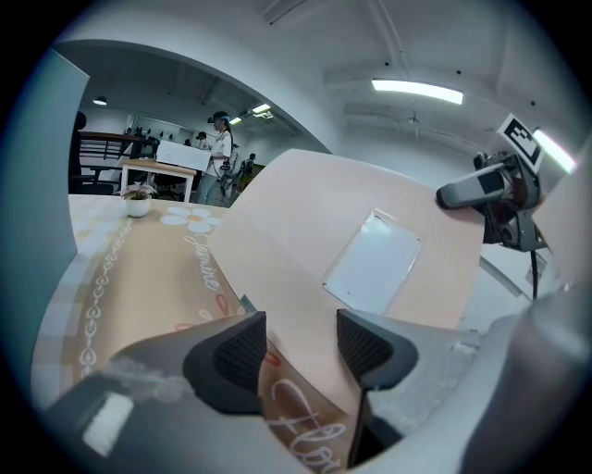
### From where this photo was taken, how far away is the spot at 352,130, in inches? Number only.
107.8

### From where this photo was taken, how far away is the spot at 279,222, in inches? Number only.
7.1

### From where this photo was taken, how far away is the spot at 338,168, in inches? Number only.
7.1

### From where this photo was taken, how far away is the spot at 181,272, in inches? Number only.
6.6

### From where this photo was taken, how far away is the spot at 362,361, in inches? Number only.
2.5

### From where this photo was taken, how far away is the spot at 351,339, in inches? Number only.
3.0

